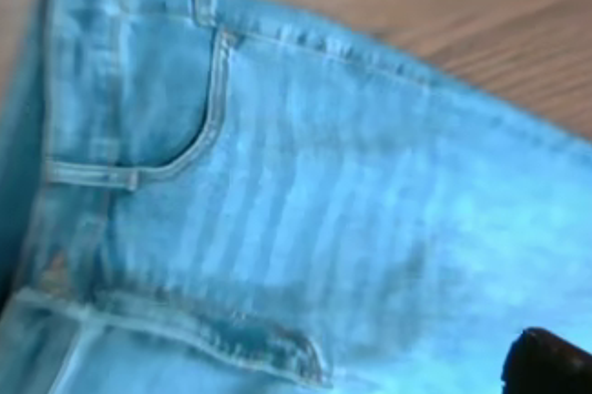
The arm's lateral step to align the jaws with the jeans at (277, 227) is three centimetres to the right.
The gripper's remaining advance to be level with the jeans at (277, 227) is twenty-four centimetres.
